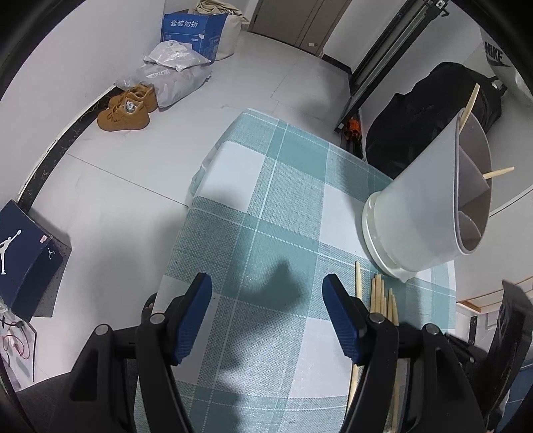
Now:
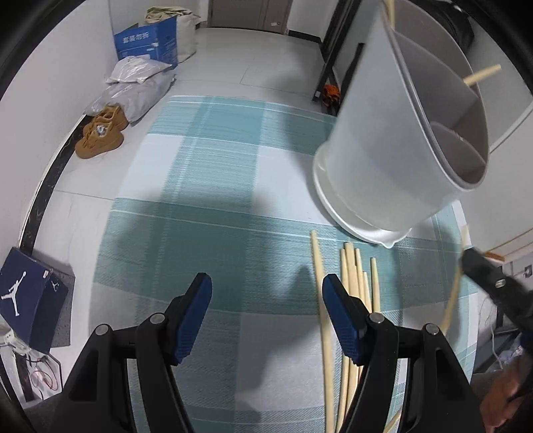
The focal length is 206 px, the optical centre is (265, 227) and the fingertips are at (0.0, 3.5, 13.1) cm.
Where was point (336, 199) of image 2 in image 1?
[378, 242]
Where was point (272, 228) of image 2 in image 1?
[332, 255]
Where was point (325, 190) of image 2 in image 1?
[371, 234]
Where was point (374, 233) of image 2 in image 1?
[396, 270]
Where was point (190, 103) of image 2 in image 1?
[266, 123]
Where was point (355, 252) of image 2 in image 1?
[381, 283]
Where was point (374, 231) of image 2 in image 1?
[396, 268]
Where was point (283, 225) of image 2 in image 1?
[338, 253]
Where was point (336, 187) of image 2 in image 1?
[380, 234]
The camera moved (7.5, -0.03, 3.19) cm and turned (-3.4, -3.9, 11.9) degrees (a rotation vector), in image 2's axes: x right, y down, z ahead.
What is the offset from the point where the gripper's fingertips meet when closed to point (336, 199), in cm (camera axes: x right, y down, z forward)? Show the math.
Same point in image 1: (378, 242)
Lens distortion: too large to triangulate
Estimated depth ≈ 14.8 cm
Right of the camera ≈ 5.4 cm
Down from the camera ≈ -2.1 cm
Offset = (right, down, depth) - fingertips = (5.4, -2.1, 14.8) - (0.0, 3.5, 13.1) = (5.4, -5.6, 1.7) cm
Would the fingertips close on that exact spot? no
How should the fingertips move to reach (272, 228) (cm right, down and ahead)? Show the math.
Same point in image 1: (332, 255)
Lens distortion: small
With the camera's turn undone = (332, 255) rotated by (3.4, 3.9, -11.9) degrees = (351, 227)
Parallax in x = 351 - 272 = 79 px
Pixels from centre = 351 - 265 = 86 px
Depth = (focal length · move right - pixels from centre · move ahead) / parallax = (206 · 7.5 - 86 · 3.19) / 79 = (1545 - 274.34) / 79 = 1270.66 / 79 = 16.1 cm
Right of the camera = (x - centre x) · depth / focal length = (272 - 265) · 16.1 / 206 = 0.5 cm
Down from the camera = (y - centre y) · depth / focal length = (228 - 227) · 16.1 / 206 = 0.1 cm
Offset = (right, down, depth) - fingertips = (0.5, 0.1, 16.1) - (0.0, 3.5, 13.1) = (0.5, -3.4, 3.0) cm
Would the fingertips close on that exact spot? no
